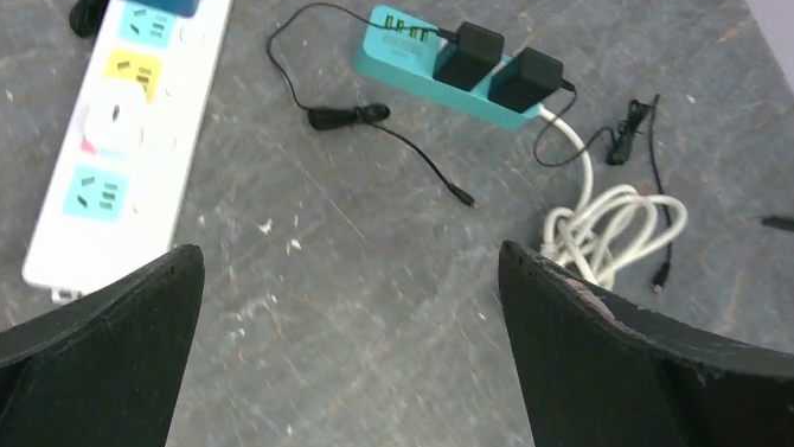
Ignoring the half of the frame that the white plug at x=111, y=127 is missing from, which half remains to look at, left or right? Left.
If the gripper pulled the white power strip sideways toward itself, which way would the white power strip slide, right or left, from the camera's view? Right.
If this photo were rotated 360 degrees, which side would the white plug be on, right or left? Left.
